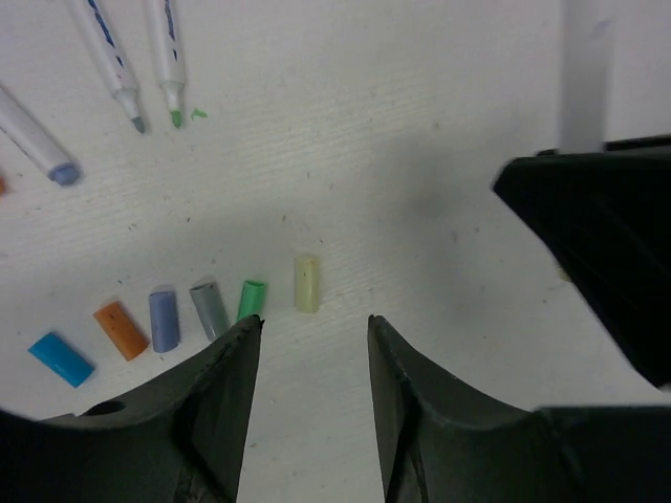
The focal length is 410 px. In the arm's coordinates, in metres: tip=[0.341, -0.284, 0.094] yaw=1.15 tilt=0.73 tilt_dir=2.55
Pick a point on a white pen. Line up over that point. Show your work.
White pen: at (91, 23)
Where the gripper would land: (302, 280)
Gap right in the picture ≈ -0.099 m
Gap up in the picture ≈ 0.126 m
Picture right, in the arm's axes = (cos(yaw), sin(yaw)) = (cos(1.15), sin(1.15)) = (0.408, 0.913)
Picture up, in the arm's axes = (-sin(yaw), cos(yaw)) = (-0.913, 0.408)
Move = gap right × picture right + gap up × picture up = -0.099 × (0.408, 0.913) + 0.126 × (-0.913, 0.408) = (-0.155, -0.039) m
Target = tip + move = (0.341, -0.284) + (-0.155, -0.039) = (0.186, -0.323) m
Length of the move = √((-0.155)² + (-0.039)²) = 0.160 m
Lined up before the move (within 0.02 m)? 0.160 ≥ 0.02, so no
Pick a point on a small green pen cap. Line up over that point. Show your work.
Small green pen cap: at (253, 298)
Where the gripper would land: (302, 280)
Gap right in the picture ≈ -0.027 m
Gap up in the picture ≈ -0.009 m
Picture right, in the arm's axes = (cos(yaw), sin(yaw)) = (cos(1.15), sin(1.15)) = (0.408, 0.913)
Picture up, in the arm's axes = (-sin(yaw), cos(yaw)) = (-0.913, 0.408)
Move = gap right × picture right + gap up × picture up = -0.027 × (0.408, 0.913) + (-0.009) × (-0.913, 0.408) = (-0.003, -0.028) m
Target = tip + move = (0.341, -0.284) + (-0.003, -0.028) = (0.338, -0.312) m
Length of the move = √((-0.003)² + (-0.028)²) = 0.028 m
Lined up before the move (within 0.02 m)? 0.028 ≥ 0.02, so no
